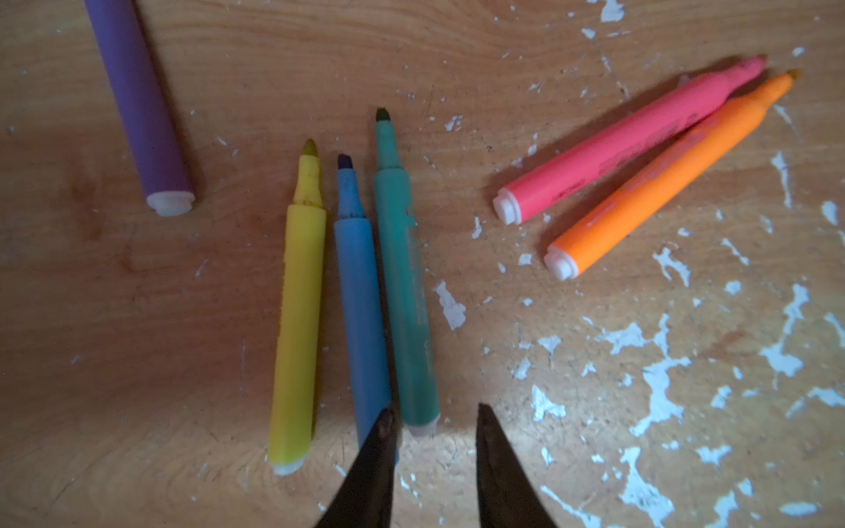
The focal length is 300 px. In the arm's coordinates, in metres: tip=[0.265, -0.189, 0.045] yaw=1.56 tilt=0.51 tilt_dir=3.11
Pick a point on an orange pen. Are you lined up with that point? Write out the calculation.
Orange pen: at (691, 156)
Spot straight below the gripper: (426, 398)
Gap right in the image: about 0.104 m
Gap up in the image: about 0.086 m
Image right, in the arm's axes = (cos(yaw), sin(yaw)) = (cos(1.56), sin(1.56)) = (0.011, 1.000)
Image up, in the arm's axes = (-sin(yaw), cos(yaw)) = (-1.000, 0.011)
Move = gap right * image right + gap up * image up = 0.104 * (0.011, 1.000) + 0.086 * (-1.000, 0.011) = (-0.085, 0.105) m
Target = tip + move = (0.265, -0.189) + (-0.085, 0.105) = (0.180, -0.084) m
Distance to move = sqrt((-0.085)^2 + 0.105^2) = 0.135 m
Lined up (within 0.02 m)? 0.135 >= 0.02, so no
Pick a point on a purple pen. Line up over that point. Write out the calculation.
Purple pen: at (151, 134)
Spot straight below the gripper: (426, 398)
Gap right in the image: about -0.112 m
Gap up in the image: about 0.098 m
Image right, in the arm's axes = (cos(yaw), sin(yaw)) = (cos(1.56), sin(1.56)) = (0.011, 1.000)
Image up, in the arm's axes = (-sin(yaw), cos(yaw)) = (-1.000, 0.011)
Move = gap right * image right + gap up * image up = -0.112 * (0.011, 1.000) + 0.098 * (-1.000, 0.011) = (-0.099, -0.111) m
Target = tip + move = (0.265, -0.189) + (-0.099, -0.111) = (0.166, -0.300) m
Distance to move = sqrt((-0.099)^2 + (-0.111)^2) = 0.149 m
Already lined up (within 0.02 m)? 0.149 >= 0.02, so no
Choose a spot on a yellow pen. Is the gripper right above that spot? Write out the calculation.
Yellow pen: at (292, 411)
Spot straight below the gripper: (426, 398)
Gap right in the image: about -0.053 m
Gap up in the image: about -0.006 m
Image right, in the arm's axes = (cos(yaw), sin(yaw)) = (cos(1.56), sin(1.56)) = (0.011, 1.000)
Image up, in the arm's axes = (-sin(yaw), cos(yaw)) = (-1.000, 0.011)
Move = gap right * image right + gap up * image up = -0.053 * (0.011, 1.000) + (-0.006) * (-1.000, 0.011) = (0.005, -0.053) m
Target = tip + move = (0.265, -0.189) + (0.005, -0.053) = (0.270, -0.242) m
Distance to move = sqrt(0.005^2 + (-0.053)^2) = 0.053 m
Lined up (within 0.02 m)? 0.053 >= 0.02, so no
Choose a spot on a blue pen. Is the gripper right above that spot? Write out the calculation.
Blue pen: at (353, 229)
Spot straight below the gripper: (426, 398)
Gap right in the image: about -0.029 m
Gap up in the image: about 0.061 m
Image right, in the arm's axes = (cos(yaw), sin(yaw)) = (cos(1.56), sin(1.56)) = (0.011, 1.000)
Image up, in the arm's axes = (-sin(yaw), cos(yaw)) = (-1.000, 0.011)
Move = gap right * image right + gap up * image up = -0.029 * (0.011, 1.000) + 0.061 * (-1.000, 0.011) = (-0.061, -0.028) m
Target = tip + move = (0.265, -0.189) + (-0.061, -0.028) = (0.204, -0.217) m
Distance to move = sqrt((-0.061)^2 + (-0.028)^2) = 0.067 m
Lined up (within 0.02 m)? 0.067 >= 0.02, so no
